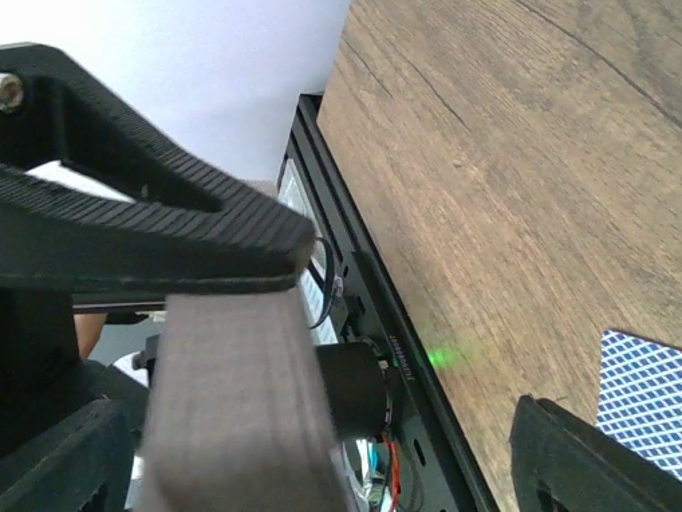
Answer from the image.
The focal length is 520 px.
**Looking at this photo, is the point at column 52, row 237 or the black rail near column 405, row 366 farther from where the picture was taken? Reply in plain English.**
The black rail near column 405, row 366, I'd say.

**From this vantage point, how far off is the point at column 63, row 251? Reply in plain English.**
That's 2.7 in.

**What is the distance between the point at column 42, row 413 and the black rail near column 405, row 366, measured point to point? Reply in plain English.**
Just about 9.1 in.

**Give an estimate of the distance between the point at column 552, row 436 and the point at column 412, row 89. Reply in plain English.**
I get 10.9 in.

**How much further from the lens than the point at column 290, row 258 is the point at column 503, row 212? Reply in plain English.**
Looks like 7.0 in.

